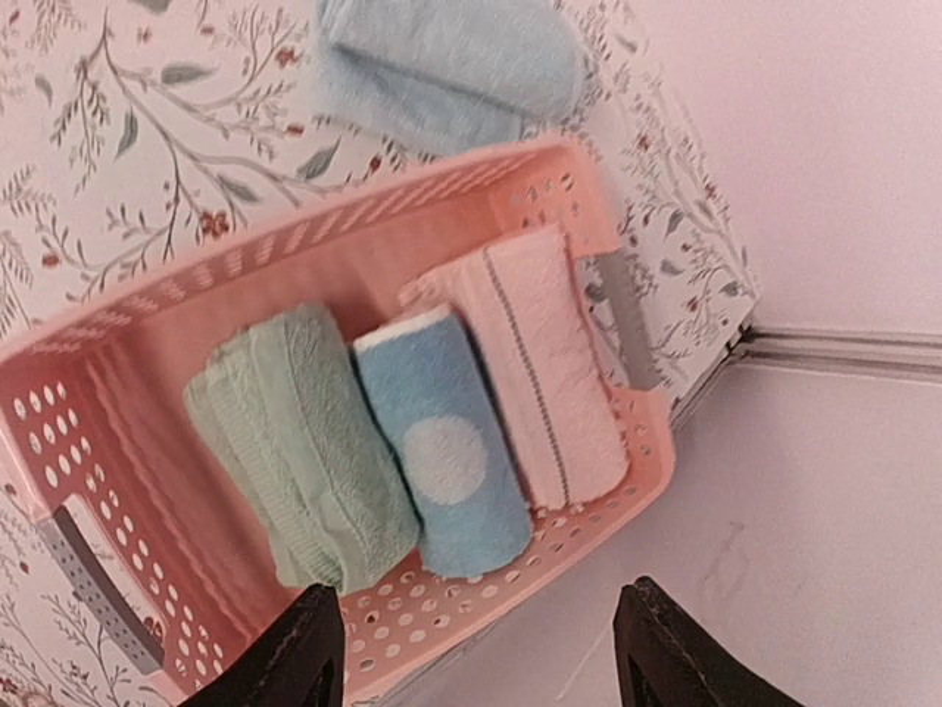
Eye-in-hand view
Can you tell me which way the gripper should slide sideways to line up with the sage green towel at <283, 389>?
a) right
b) left
b)

Is the light blue towel at <420, 376> misaligned with the gripper by more than 0.01 metres, going by the line the gripper points along?
a) Yes
b) No
a)

Moving 0.08 metres along the pointing direction, do the gripper's fingertips overshoot the light blue towel at <420, 376>?
a) Yes
b) No
b)

